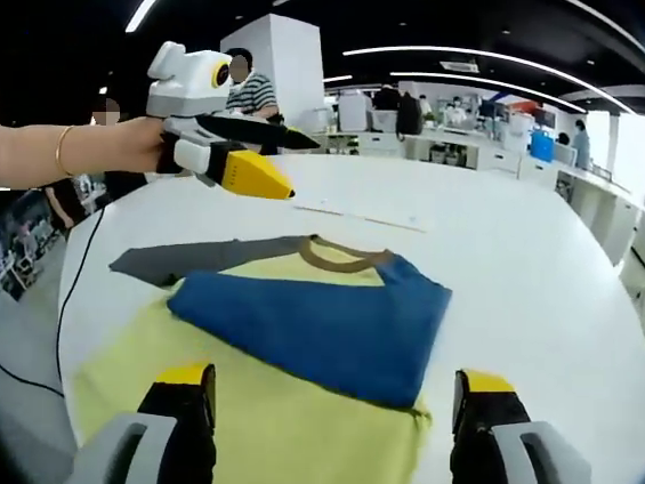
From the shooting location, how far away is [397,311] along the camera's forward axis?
234 mm

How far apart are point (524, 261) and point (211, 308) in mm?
452

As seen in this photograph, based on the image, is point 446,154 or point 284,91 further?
point 446,154

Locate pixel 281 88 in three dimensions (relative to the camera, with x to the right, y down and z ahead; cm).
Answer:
(-49.1, -180.1, 238.8)

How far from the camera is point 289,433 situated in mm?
140

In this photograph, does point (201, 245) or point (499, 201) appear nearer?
point (201, 245)

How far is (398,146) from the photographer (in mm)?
2088

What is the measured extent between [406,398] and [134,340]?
12.38 inches

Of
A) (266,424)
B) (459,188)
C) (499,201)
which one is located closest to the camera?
(266,424)

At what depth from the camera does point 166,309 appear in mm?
266

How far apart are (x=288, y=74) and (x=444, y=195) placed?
2.800 meters

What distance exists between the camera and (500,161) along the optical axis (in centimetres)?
161.3

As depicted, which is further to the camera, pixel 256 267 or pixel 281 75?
pixel 281 75

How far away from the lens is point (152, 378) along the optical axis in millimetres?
177

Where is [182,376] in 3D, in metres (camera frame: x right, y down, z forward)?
(-0.062, 0.057, 0.080)

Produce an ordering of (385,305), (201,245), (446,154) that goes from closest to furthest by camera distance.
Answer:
(385,305) < (201,245) < (446,154)

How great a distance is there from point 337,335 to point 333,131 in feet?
8.541

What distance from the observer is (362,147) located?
7.496 ft

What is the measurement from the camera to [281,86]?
7.817 feet

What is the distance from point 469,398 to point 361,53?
608.9cm

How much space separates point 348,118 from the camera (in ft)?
7.421

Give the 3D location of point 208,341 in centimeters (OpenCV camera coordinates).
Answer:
(-12.5, 10.6, 22.5)

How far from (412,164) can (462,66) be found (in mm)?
5612
